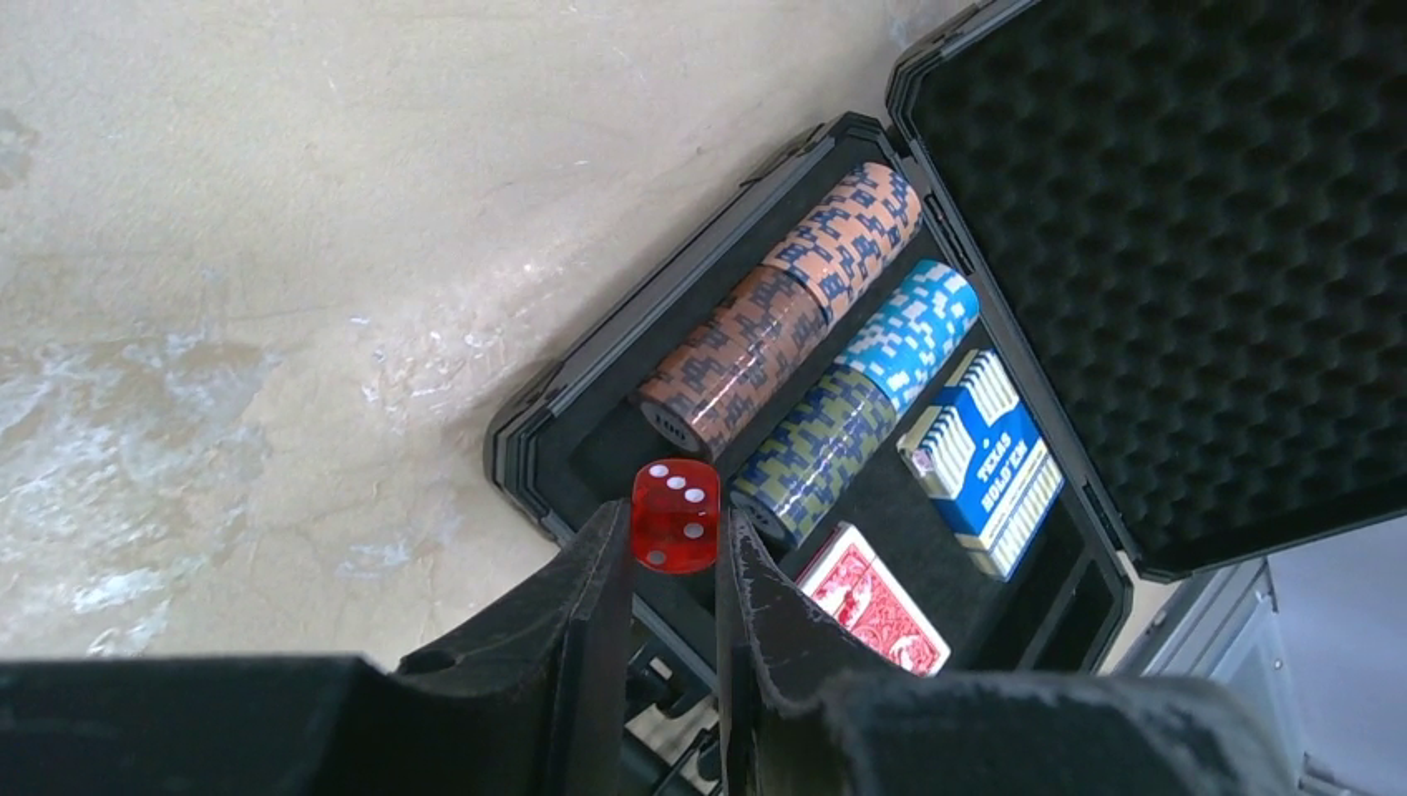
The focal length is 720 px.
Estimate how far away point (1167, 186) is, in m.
0.316
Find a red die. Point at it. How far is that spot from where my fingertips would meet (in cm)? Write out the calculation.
Where the fingertips would meet: pixel (677, 520), depth ≈ 14.8 cm
Red die: pixel (676, 490), depth ≈ 14.6 cm
Forward = object depth - fingertip depth = 14.6 - 14.8 = -0.2 cm
Right of the fingertips ≈ 0.0 cm
Down from the fingertips ≈ -0.6 cm
Straight-line distance = √(forward² + right² + down²) = √((-0.2)² + 0.0² + (-0.6)²) = 0.6 cm
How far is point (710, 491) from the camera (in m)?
0.145
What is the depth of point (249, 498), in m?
0.234
